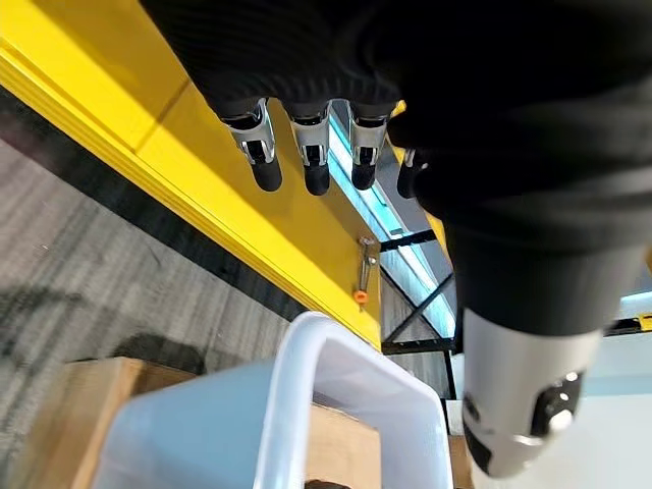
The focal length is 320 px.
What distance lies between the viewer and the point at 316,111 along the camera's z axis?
0.141 metres

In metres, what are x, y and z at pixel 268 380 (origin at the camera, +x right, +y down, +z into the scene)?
(-0.052, 0.095, 0.258)

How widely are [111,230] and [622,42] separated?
69.1 centimetres

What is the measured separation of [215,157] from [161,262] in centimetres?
23.8

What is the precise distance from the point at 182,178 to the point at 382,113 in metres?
0.453

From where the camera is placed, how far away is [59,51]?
1.295 ft

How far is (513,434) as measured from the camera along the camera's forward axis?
0.240 feet

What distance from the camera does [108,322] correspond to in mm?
541

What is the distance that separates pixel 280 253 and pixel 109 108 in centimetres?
35.2

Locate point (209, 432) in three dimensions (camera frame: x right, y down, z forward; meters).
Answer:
(-0.104, 0.142, 0.270)

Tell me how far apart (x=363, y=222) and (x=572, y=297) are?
1.012m

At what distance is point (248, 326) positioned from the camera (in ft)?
2.545

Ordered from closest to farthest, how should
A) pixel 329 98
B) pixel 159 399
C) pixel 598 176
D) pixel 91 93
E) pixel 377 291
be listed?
pixel 598 176 < pixel 329 98 < pixel 159 399 < pixel 91 93 < pixel 377 291

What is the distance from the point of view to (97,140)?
0.422 metres

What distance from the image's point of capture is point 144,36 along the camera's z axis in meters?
0.503

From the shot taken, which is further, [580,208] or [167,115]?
[167,115]

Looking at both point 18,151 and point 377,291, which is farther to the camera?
point 377,291

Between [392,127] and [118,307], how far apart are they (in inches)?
24.94

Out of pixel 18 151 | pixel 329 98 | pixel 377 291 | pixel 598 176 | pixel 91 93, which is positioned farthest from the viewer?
pixel 377 291

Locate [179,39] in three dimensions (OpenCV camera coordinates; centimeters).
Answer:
(-3.5, -5.2, 7.4)

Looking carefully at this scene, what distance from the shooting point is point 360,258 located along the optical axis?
0.980m

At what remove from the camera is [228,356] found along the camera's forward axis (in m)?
0.714

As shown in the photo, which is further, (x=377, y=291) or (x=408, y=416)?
(x=377, y=291)
